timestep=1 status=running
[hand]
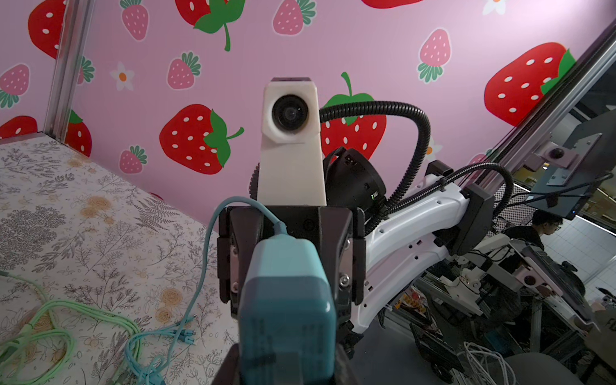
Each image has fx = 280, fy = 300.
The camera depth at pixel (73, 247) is forty-five centimetres.
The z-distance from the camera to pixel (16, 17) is fifty centimetres.
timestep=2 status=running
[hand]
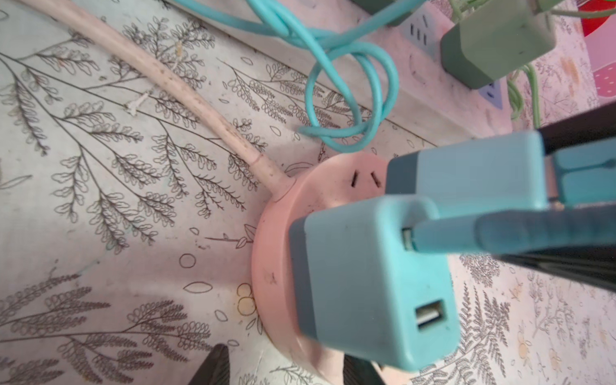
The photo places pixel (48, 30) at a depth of ten centimetres.
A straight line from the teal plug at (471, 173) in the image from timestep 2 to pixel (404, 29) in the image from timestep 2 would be twelve centimetres long.
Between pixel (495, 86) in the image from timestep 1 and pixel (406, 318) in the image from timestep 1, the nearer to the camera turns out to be pixel (495, 86) in the image from timestep 1.
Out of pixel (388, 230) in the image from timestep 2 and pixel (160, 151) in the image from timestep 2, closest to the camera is pixel (388, 230) in the image from timestep 2.
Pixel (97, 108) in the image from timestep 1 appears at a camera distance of sixty-eight centimetres.
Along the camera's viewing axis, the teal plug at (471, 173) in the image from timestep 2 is nine centimetres out.
